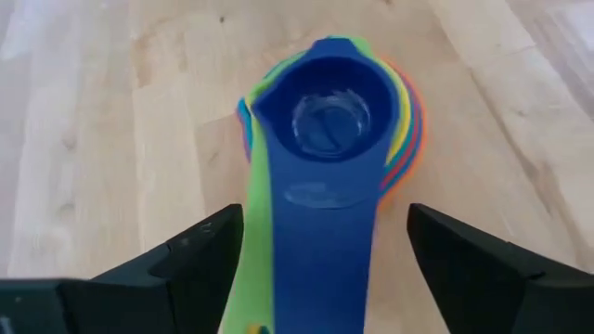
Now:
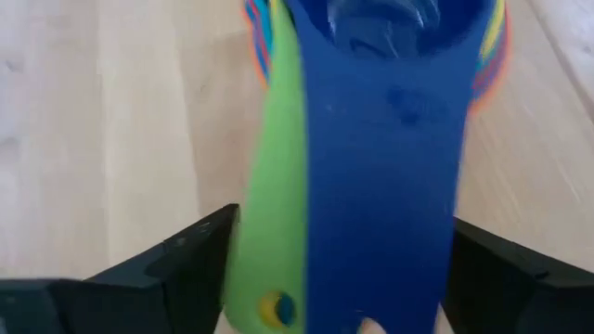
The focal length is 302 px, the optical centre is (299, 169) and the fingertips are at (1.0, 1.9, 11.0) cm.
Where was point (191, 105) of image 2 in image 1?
[204, 170]
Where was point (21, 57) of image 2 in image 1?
[75, 137]
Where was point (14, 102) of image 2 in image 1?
[70, 174]
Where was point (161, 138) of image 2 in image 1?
[182, 197]
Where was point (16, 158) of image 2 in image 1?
[72, 218]
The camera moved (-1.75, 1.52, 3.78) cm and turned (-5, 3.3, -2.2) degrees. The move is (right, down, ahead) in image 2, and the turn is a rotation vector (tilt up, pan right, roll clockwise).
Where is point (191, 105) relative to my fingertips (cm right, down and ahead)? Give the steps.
Same point in image 1: (204, 170)
Lens distortion: small
Without the rotation = (204, 170) rotated by (5, -3.3, 2.2) degrees = (185, 139)
Disparity in y = 139 − 105 = 34 px
Pixels from centre = 139 − 169 = -30 px
Depth = (focal length × move down − pixels from centre × move ahead) ÷ disparity = (302 × 1.52 − (-30) × 3.78) ÷ 34 = (459.04 − (-113.4)) ÷ 34 = 572.44 ÷ 34 = 16.8 cm
Right of the camera = (x − centre x) × depth ÷ focal length = (191 − 299) × 16.8 ÷ 302 = -6.0 cm
Down from the camera = (y − centre y) × depth ÷ focal length = (105 − 169) × 16.8 ÷ 302 = -3.6 cm
Offset = (right, down, depth) − fingertips = (-6.0, -3.6, 16.8) − (1.0, 1.9, 11.0) = (-7.0, -5.5, 5.8) cm
Between the fingers? no
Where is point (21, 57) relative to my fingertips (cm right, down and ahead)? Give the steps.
Same point in image 1: (75, 137)
Lens distortion: small
Without the rotation = (75, 137) rotated by (5, -3.3, 2.2) degrees = (45, 98)
Disparity in y = 98 − 57 = 41 px
Pixels from centre = 98 − 169 = -71 px
Depth = (focal length × move down − pixels from centre × move ahead) ÷ disparity = (302 × 1.52 − (-71) × 3.78) ÷ 41 = (459.04 − (-268.38)) ÷ 41 = 727.42 ÷ 41 = 17.7 cm
Right of the camera ≈ -16.5 cm
Down from the camera ≈ -6.7 cm
Offset = (right, down, depth) − fingertips = (-16.5, -6.7, 17.7) − (1.0, 1.9, 11.0) = (-17.5, -8.6, 6.7) cm
Between the fingers? no
